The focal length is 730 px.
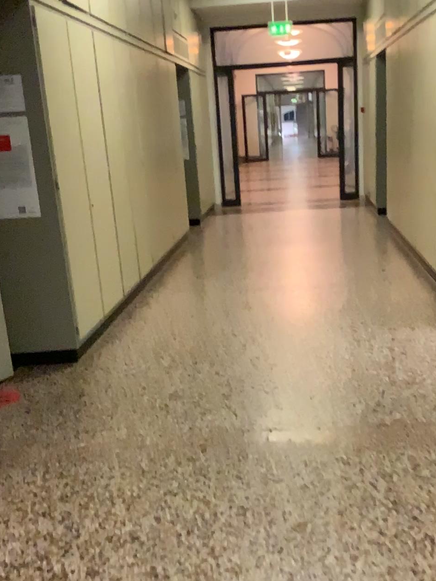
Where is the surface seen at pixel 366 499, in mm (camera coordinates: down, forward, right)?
(835, 2851, 590)

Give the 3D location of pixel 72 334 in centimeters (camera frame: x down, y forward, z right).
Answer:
(29, 479, -94)

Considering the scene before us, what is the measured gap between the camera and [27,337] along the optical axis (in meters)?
4.74

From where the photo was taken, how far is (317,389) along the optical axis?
407 cm

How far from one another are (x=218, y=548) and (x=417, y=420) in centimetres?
140

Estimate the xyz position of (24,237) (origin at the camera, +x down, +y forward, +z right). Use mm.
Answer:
(-323, 4619, -1196)

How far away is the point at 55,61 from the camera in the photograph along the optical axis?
180 inches

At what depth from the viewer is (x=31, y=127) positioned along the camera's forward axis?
14.7ft

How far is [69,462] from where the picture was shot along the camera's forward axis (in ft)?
11.1

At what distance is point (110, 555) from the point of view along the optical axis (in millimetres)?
2606

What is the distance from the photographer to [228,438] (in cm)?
355

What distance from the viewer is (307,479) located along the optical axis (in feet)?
10.1

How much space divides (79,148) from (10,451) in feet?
7.26

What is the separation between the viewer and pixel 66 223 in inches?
183
